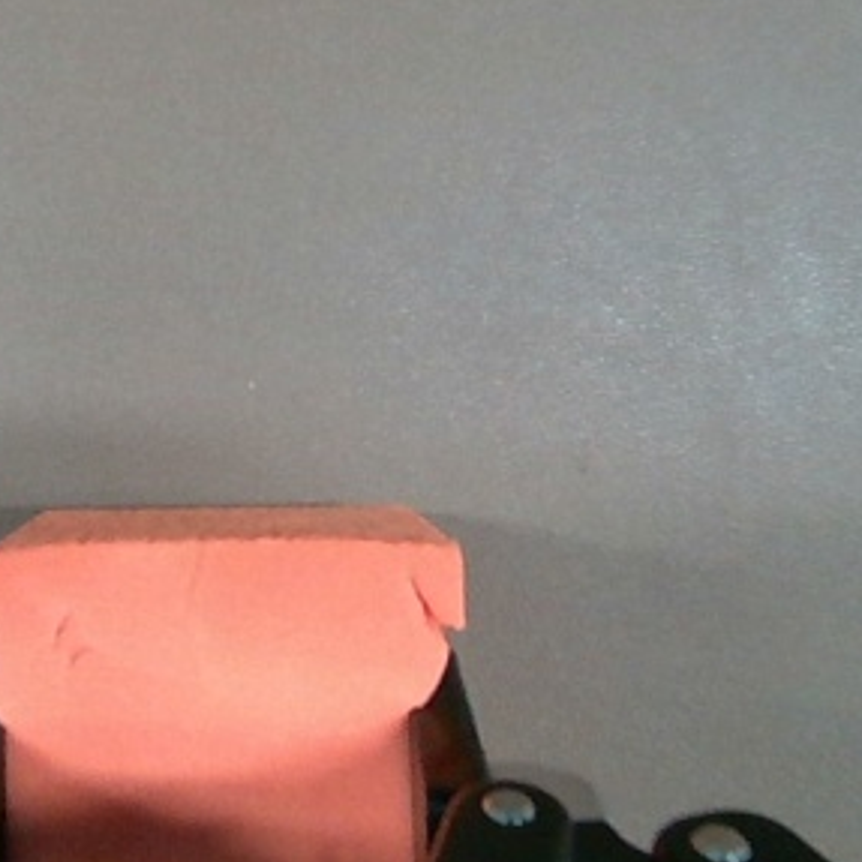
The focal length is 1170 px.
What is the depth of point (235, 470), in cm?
21.4
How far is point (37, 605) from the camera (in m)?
0.14
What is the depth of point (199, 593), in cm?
13.5
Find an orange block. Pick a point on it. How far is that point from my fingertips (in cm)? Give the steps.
Where the fingertips would meet: at (221, 704), depth ≈ 16.4 cm
Orange block: at (208, 674), depth ≈ 13.4 cm
Ahead = object depth - fingertip depth = 13.4 - 16.4 = -3.0 cm
Right of the fingertips ≈ 0.0 cm
Down from the fingertips ≈ -1.4 cm
Distance = sqrt(ahead^2 + right^2 + down^2) = sqrt((-3.0)^2 + 0.0^2 + (-1.4)^2) = 3.3 cm
